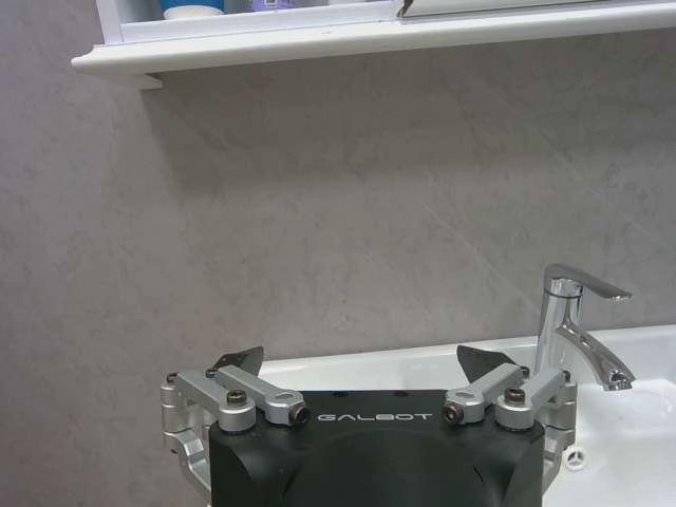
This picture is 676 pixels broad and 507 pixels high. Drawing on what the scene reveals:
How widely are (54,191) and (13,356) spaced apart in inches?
9.85

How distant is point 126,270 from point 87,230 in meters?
0.069

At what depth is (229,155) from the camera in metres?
0.510

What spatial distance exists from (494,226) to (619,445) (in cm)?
29.8

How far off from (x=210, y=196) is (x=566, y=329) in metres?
0.456

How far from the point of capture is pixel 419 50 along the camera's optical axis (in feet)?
1.581

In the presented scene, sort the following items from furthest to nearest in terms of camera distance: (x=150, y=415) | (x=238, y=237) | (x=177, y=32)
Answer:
(x=150, y=415)
(x=238, y=237)
(x=177, y=32)

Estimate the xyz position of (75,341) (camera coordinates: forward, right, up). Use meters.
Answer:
(0.573, -0.367, -0.116)

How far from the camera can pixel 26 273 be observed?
0.546 meters

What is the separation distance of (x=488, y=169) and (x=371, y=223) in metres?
0.162

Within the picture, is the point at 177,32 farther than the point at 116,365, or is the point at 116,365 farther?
the point at 116,365

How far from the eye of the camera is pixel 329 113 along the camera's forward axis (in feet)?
1.637

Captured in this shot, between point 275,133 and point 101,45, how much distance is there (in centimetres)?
19.4

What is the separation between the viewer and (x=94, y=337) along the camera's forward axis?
572 mm

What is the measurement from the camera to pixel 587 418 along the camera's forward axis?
517 millimetres

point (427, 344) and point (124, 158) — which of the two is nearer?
point (124, 158)

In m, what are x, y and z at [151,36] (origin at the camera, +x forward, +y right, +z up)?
(0.382, -0.174, 0.206)

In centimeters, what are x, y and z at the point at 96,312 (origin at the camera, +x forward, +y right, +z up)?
(56.2, -33.1, -7.3)

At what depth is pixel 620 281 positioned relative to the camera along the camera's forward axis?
0.568m

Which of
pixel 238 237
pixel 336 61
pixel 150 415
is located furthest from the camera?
pixel 150 415

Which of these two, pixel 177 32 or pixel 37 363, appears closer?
pixel 177 32

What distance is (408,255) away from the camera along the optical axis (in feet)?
1.802

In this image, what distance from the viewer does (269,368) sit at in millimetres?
567
